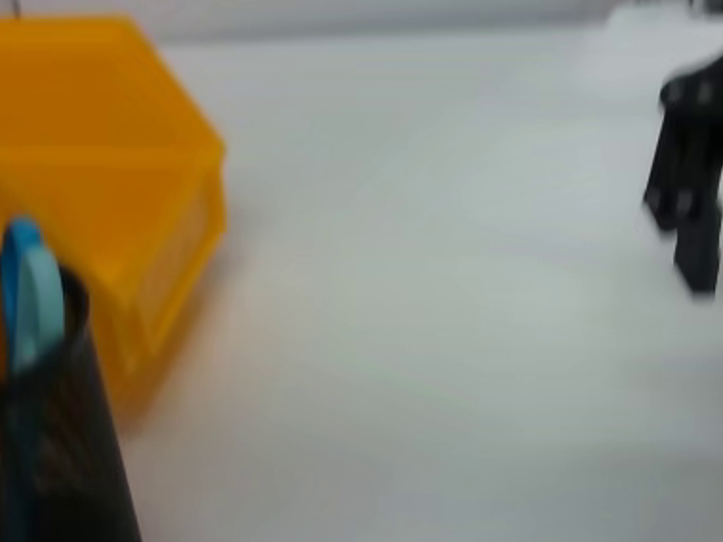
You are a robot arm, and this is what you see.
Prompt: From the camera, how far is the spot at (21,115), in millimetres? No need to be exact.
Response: The spot at (21,115) sits 542 millimetres from the camera.

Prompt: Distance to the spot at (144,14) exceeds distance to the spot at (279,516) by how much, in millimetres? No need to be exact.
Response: The difference in camera distance, the spot at (144,14) minus the spot at (279,516), is 488 millimetres.

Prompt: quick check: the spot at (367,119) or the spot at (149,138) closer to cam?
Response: In this photo, of the spot at (367,119) and the spot at (149,138), the one closer to the camera is the spot at (149,138).

